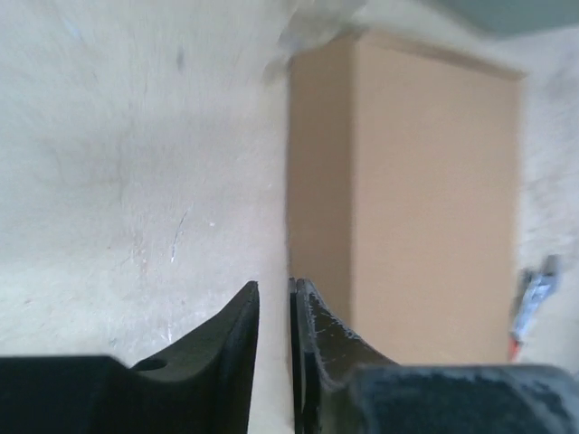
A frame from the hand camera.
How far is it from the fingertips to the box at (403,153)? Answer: 4.9 inches
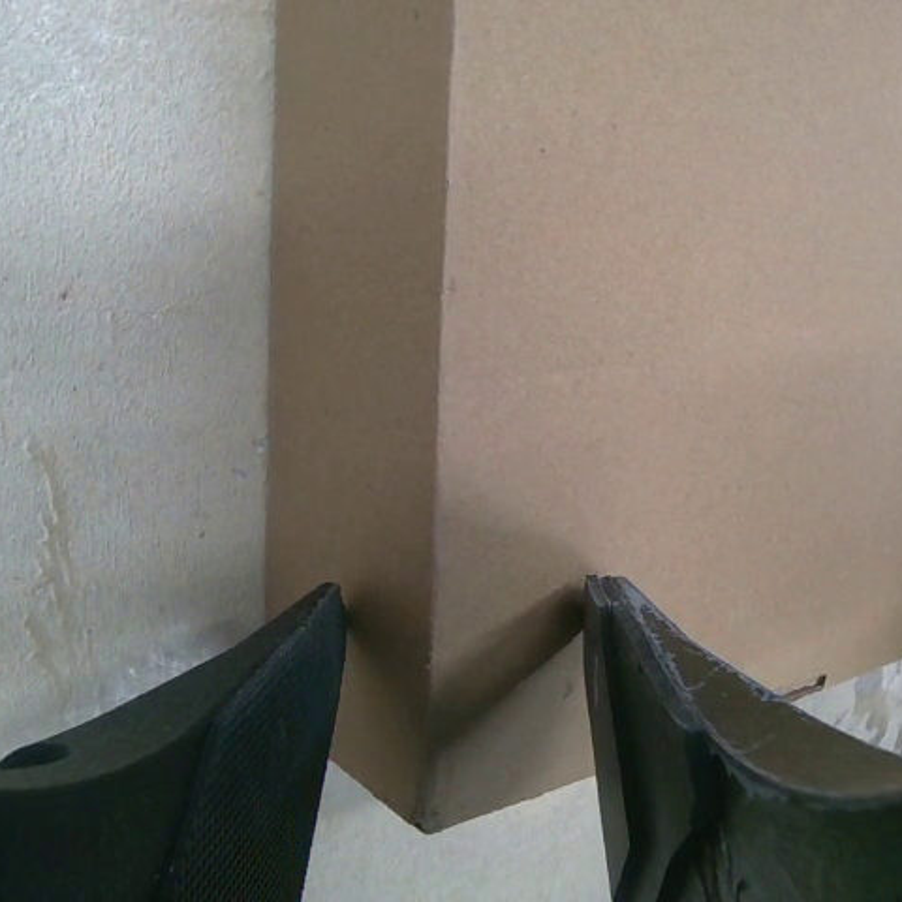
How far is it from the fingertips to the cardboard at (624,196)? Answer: 3.0 inches
